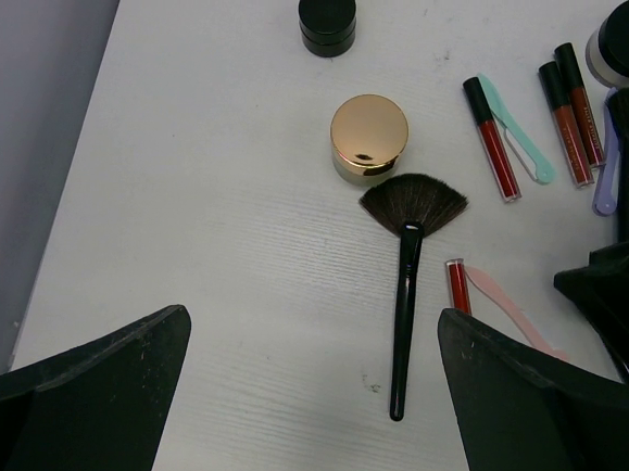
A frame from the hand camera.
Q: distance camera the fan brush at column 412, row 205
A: About 32.6 cm from the camera.
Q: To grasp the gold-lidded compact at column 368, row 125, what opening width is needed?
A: 5.2 cm
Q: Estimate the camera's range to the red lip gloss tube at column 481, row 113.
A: It's about 33.1 cm away.
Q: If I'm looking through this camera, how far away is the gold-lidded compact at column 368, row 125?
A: 29.6 cm from the camera.
